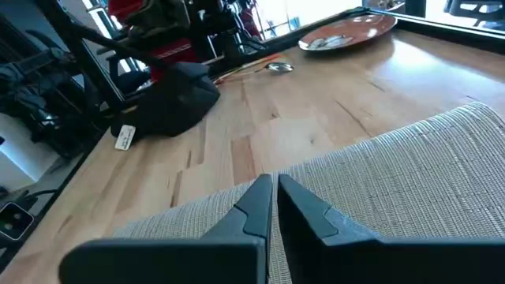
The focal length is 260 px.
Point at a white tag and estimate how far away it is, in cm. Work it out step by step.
Position in the image: (125, 137)
Opposite edges: (121, 149), (129, 125)
Apparent size = sqrt((129 - 121)^2 + (149 - 125)^2) = 25 px
Physical size: about 5.3 cm
Distance from the camera = focal length * physical size / apparent size = 260 * 5.3 / 25 = 55.1 cm
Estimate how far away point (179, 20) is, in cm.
50.8
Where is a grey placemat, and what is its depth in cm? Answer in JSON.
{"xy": [414, 181], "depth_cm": 21.2}
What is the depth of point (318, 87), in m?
0.448
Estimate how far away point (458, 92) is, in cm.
32.1
